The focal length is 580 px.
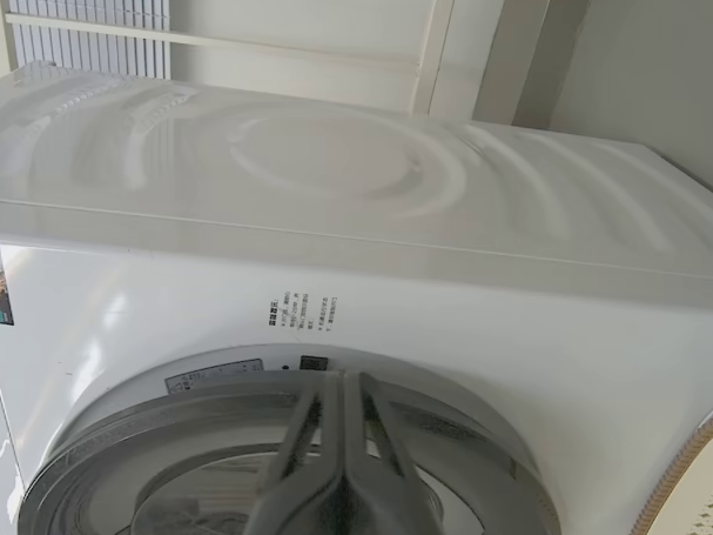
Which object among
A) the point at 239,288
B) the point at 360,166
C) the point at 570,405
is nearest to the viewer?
the point at 239,288

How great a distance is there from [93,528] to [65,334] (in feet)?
0.61

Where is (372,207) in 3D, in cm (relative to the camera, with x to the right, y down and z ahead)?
(1.2, -4.8, 47.4)

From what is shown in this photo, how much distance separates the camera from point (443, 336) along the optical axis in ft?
1.36

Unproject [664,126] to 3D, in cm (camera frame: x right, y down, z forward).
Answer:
(40.7, -18.5, 78.9)

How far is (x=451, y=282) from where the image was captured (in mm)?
395

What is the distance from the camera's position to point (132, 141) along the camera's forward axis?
0.52 metres

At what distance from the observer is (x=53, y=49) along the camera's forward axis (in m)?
1.07

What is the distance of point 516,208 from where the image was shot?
0.51 meters

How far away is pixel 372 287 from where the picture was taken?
0.39m

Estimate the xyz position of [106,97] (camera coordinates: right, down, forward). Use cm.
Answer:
(-27.2, -18.4, 61.5)

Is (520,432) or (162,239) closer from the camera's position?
(162,239)

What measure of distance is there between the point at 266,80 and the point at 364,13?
228mm

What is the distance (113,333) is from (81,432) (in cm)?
7.7

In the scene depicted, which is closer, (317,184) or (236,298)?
(236,298)

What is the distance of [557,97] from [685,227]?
0.62m

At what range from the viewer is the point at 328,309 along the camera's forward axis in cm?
39.6

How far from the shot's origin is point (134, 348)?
40.3 cm

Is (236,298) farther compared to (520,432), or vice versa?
(520,432)

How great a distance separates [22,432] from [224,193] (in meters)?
0.25

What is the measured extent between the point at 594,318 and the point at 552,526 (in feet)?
0.58

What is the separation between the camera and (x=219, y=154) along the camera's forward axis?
1.722ft

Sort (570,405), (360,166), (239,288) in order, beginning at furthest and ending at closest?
(360,166) > (570,405) > (239,288)
